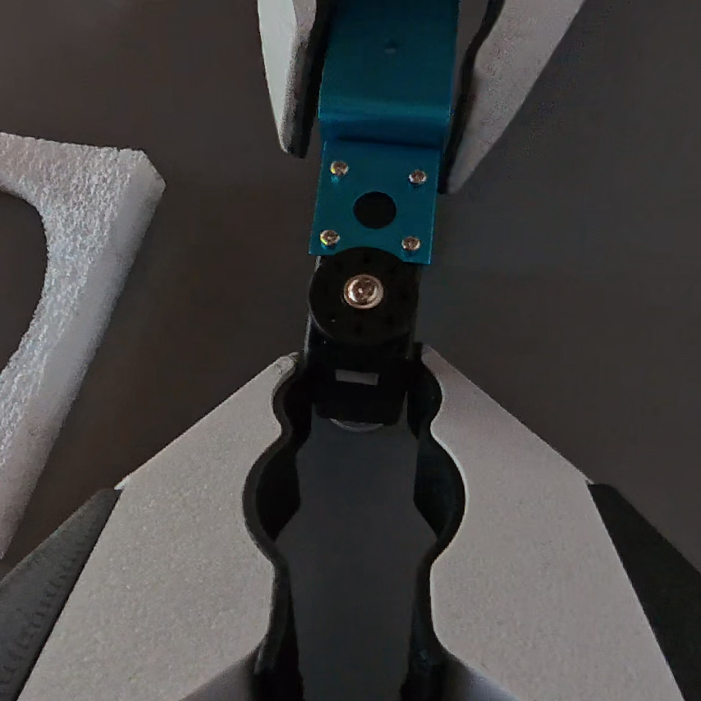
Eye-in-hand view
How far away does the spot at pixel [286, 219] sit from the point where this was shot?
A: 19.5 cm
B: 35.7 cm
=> A: 19.5 cm
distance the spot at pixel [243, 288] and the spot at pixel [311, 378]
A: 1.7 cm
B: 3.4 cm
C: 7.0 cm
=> C: 7.0 cm
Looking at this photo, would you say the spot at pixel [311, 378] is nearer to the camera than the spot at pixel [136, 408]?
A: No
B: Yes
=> B: Yes
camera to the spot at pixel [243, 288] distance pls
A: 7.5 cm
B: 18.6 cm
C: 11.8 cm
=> B: 18.6 cm
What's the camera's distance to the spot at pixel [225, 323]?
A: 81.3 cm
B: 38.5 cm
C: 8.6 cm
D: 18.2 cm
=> D: 18.2 cm
